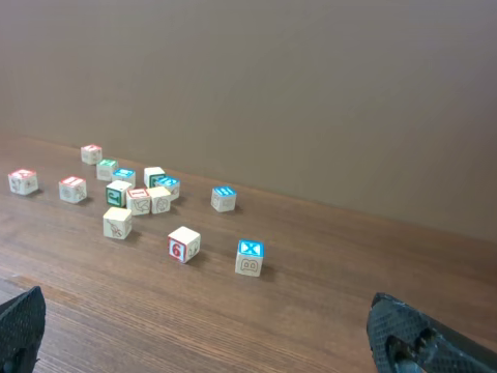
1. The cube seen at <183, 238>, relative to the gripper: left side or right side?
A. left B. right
A. left
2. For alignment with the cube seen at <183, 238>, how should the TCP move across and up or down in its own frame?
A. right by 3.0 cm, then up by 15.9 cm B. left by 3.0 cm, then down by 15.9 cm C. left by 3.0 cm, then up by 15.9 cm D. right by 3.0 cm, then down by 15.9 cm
B. left by 3.0 cm, then down by 15.9 cm
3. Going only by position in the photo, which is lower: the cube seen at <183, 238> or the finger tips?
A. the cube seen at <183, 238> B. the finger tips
B. the finger tips
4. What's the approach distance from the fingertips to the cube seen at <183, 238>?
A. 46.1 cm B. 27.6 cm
B. 27.6 cm
